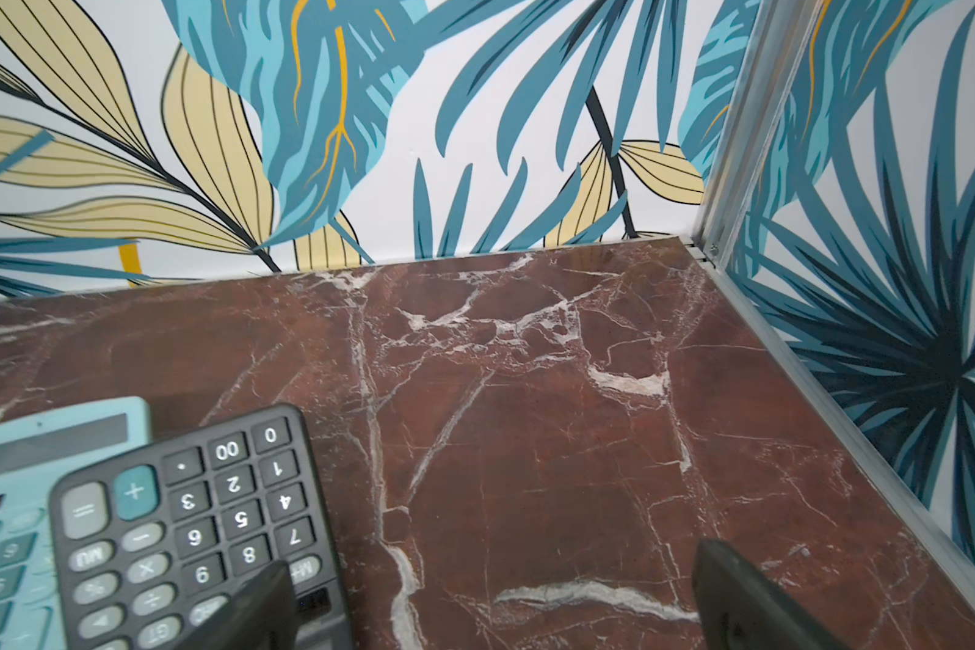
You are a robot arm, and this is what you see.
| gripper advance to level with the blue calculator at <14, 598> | 2.9 inches |
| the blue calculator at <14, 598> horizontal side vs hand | left |
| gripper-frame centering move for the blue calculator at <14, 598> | left 10.3 inches, down 5.3 inches |
